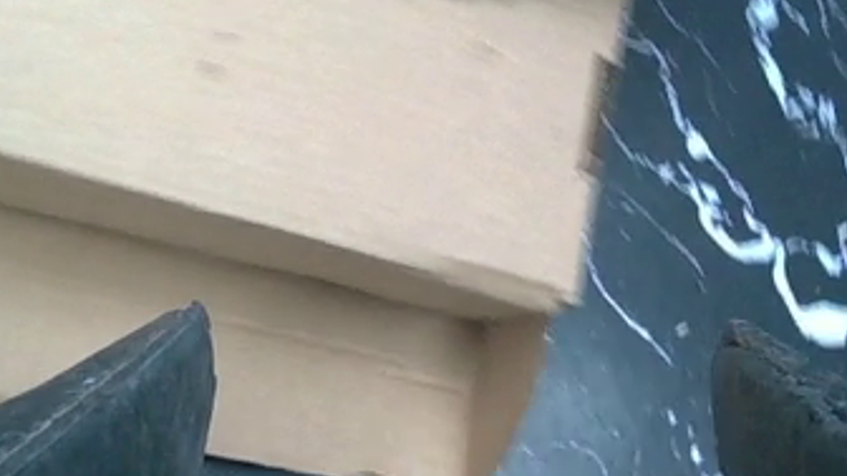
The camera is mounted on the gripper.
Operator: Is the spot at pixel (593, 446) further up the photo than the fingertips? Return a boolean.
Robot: False
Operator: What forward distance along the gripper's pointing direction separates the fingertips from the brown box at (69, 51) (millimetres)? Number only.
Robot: 70
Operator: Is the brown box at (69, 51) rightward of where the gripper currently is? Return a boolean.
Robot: False
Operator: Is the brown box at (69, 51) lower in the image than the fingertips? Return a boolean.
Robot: False
